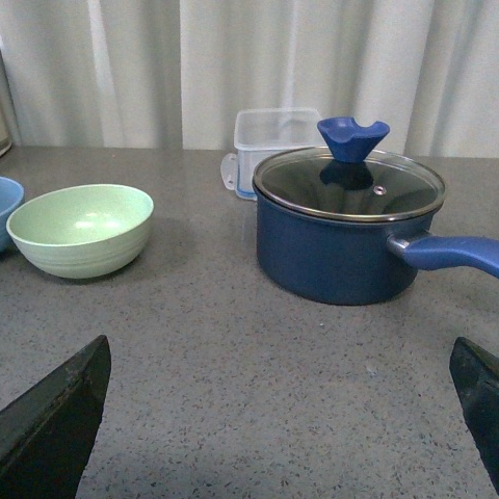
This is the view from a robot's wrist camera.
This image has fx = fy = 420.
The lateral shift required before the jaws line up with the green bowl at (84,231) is 17.7 cm left.
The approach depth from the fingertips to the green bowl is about 32.5 cm.
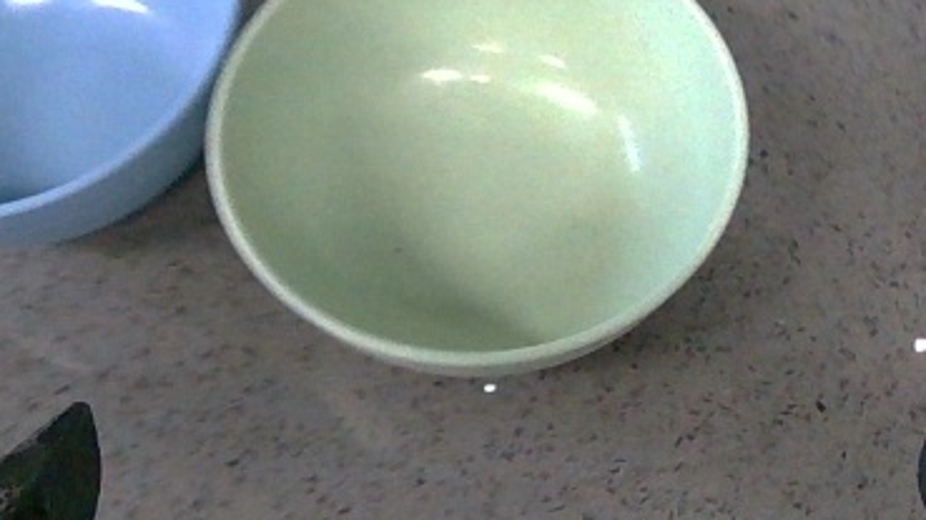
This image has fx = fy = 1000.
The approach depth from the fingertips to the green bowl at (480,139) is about 20.4 cm.
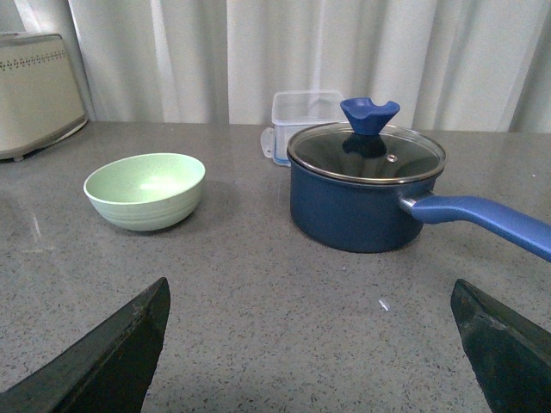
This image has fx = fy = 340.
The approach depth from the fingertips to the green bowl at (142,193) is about 32.2 cm.
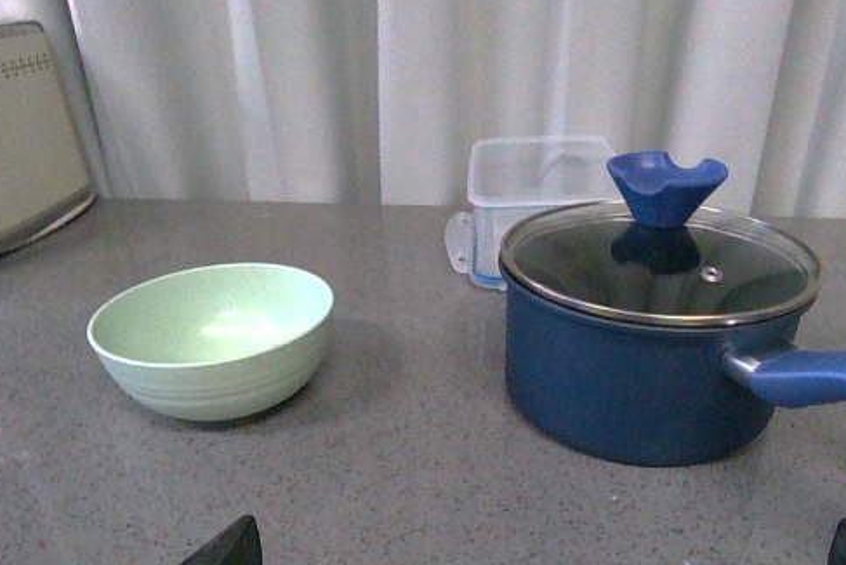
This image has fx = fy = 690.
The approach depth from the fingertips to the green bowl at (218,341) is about 32.5 cm.
